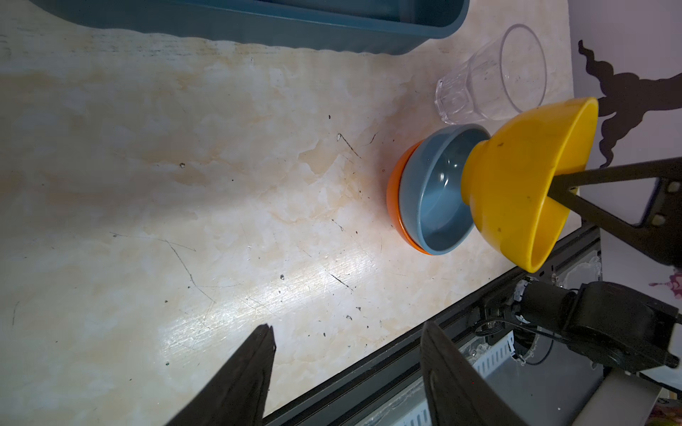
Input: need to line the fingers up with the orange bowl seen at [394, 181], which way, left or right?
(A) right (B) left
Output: A
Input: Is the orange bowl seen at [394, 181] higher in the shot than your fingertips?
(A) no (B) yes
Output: B
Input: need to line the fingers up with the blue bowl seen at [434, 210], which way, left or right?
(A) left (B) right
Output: B
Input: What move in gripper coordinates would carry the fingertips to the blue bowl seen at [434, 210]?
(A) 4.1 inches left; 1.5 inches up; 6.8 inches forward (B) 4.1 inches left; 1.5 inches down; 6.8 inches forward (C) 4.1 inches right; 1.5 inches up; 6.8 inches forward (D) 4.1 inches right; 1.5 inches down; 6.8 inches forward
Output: D
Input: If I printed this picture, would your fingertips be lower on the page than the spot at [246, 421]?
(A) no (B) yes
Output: A
